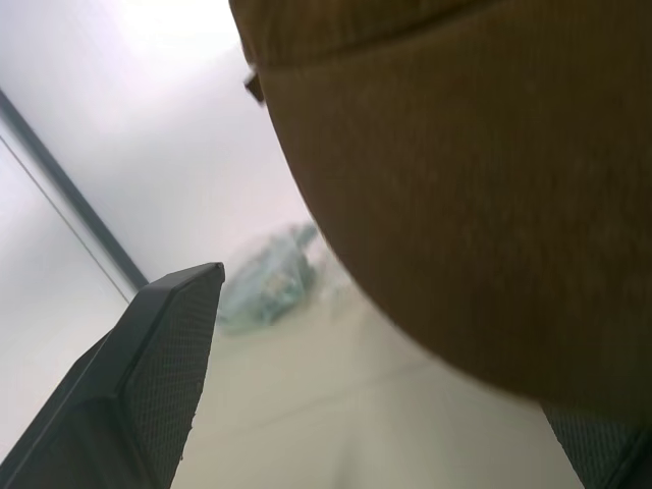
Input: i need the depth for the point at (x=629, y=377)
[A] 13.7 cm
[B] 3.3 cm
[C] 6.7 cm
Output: C
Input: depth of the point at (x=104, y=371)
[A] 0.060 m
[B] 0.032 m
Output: A
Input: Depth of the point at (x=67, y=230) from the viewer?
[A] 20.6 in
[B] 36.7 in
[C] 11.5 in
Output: B
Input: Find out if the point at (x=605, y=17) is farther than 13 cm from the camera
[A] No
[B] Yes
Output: A
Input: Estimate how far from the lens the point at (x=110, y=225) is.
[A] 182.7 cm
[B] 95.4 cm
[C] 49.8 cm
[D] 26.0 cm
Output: B
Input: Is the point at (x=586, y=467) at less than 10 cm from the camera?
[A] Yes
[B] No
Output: A
